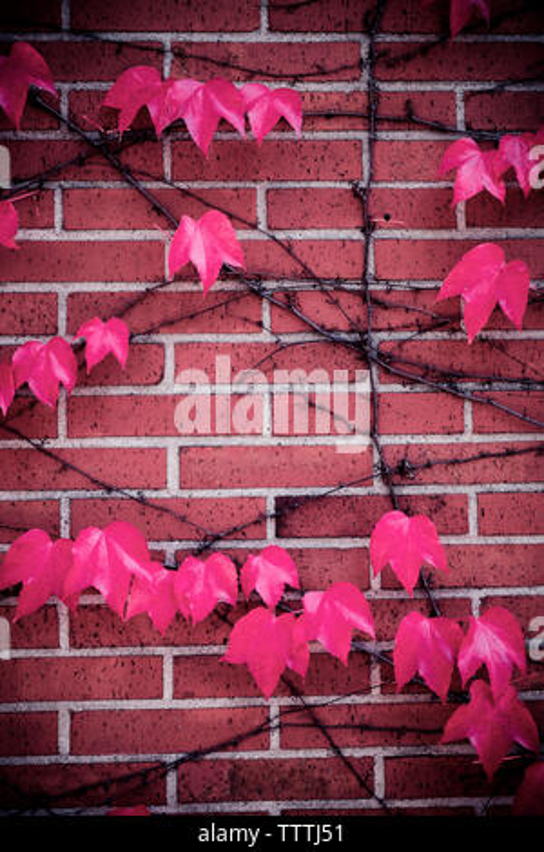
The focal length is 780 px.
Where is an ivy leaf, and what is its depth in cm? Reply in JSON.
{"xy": [109, 562], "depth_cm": 87.0}
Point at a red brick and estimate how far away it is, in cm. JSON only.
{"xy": [164, 731], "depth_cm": 91.0}
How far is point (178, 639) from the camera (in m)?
0.913
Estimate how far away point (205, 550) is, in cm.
91.7
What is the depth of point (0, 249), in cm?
91.8
